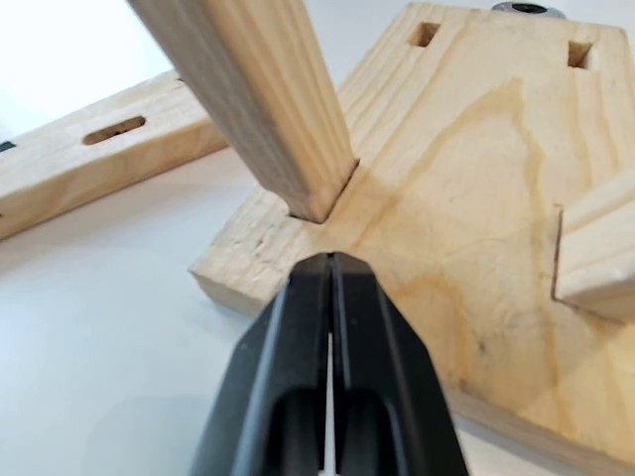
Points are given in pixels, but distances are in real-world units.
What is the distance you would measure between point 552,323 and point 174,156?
0.173 meters

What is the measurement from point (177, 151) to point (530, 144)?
0.162 meters

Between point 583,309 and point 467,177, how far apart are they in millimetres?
58

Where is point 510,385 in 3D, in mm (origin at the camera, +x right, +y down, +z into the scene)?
(50, 36, 81)

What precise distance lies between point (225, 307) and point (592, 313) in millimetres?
118

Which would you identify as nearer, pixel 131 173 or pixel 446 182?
pixel 446 182

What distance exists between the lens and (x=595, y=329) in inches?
3.33

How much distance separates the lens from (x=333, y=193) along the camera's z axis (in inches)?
4.54

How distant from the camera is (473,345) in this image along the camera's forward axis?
3.41 inches

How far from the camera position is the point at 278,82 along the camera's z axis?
0.236 feet

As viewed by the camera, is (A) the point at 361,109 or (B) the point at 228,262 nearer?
(B) the point at 228,262

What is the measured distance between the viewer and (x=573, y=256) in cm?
8.8

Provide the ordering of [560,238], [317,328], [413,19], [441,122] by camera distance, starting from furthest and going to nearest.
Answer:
[413,19]
[441,122]
[560,238]
[317,328]

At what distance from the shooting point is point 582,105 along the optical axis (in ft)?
0.435

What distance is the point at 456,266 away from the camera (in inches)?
3.90

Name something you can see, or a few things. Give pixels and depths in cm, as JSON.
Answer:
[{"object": "seat board", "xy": [465, 218], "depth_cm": 10.7}]

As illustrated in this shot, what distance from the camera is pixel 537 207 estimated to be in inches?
4.18

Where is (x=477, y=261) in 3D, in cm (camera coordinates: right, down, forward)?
(5.1, 0.3, 9.9)
